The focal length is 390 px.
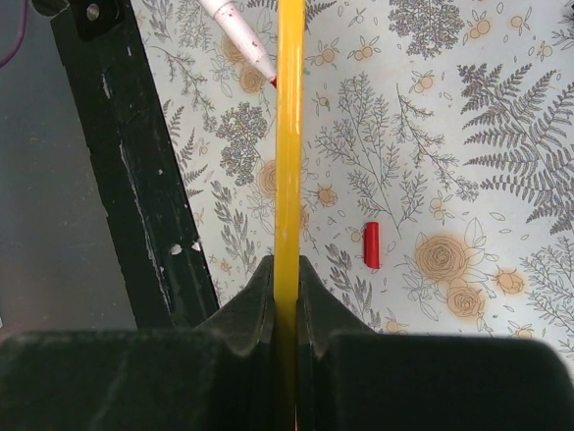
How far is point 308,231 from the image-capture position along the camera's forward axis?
378 mm

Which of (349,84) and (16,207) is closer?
(349,84)

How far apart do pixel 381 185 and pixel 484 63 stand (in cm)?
13.0

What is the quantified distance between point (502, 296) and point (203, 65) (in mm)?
366

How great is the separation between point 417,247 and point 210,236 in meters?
0.215

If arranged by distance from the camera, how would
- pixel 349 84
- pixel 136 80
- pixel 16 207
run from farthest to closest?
pixel 16 207
pixel 136 80
pixel 349 84

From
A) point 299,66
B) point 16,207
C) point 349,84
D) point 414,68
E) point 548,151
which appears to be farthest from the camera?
point 16,207

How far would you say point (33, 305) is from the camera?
0.540 meters

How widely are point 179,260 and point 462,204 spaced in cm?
30.1

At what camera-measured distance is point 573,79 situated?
11.43 inches

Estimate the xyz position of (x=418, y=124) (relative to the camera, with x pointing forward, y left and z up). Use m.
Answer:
(0.335, -0.115, 0.080)

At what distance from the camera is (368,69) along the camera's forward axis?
348 mm

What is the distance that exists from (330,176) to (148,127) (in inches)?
8.86

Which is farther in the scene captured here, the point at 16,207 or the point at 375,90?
the point at 16,207

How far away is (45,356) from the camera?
0.109 feet

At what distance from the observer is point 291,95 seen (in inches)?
3.58

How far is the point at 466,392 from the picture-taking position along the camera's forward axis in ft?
0.102

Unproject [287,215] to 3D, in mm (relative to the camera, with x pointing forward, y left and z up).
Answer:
(95, 0, 0)

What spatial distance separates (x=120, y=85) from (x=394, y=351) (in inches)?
19.76

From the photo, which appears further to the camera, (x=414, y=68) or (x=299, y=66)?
(x=414, y=68)

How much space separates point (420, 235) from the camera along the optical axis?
1.113 feet

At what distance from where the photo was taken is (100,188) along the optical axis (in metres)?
0.479

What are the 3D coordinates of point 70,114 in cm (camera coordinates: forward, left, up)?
(49.3, 27.8, 13.0)
